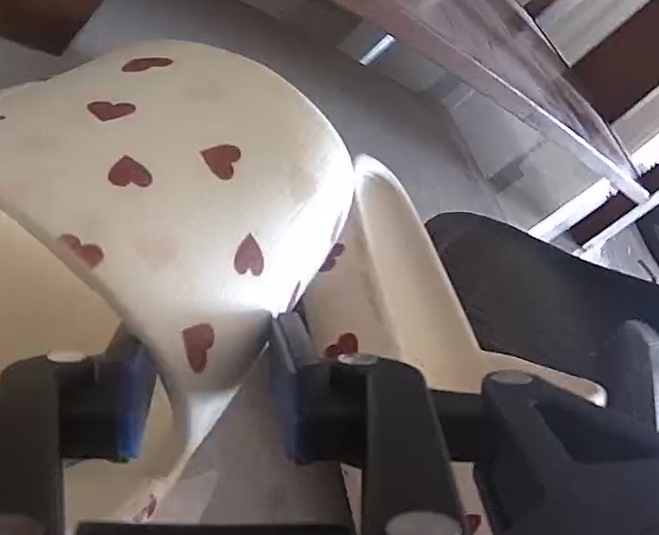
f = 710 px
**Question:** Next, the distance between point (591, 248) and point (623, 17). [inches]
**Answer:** 10.7 inches

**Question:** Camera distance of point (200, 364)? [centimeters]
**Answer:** 12.9 centimeters

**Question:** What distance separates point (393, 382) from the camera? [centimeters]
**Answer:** 9.9 centimeters

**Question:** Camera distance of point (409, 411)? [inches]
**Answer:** 3.6 inches

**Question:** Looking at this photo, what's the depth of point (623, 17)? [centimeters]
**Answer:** 74.8 centimeters

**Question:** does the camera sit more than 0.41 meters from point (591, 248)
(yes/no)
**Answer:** yes

